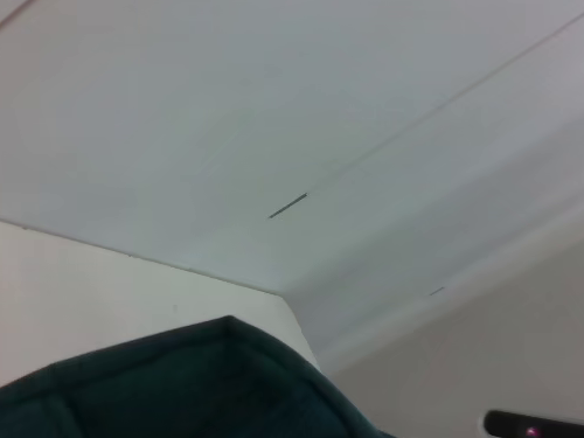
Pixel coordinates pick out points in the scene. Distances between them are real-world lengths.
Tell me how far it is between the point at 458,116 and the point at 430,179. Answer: approximately 12.5 cm
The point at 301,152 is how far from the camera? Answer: approximately 58.0 cm
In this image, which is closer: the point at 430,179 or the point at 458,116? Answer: the point at 458,116
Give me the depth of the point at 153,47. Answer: approximately 39.4 cm
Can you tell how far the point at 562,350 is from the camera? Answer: approximately 137.7 cm
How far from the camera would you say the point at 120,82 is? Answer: approximately 40.9 cm
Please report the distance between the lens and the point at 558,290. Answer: approximately 139.3 cm
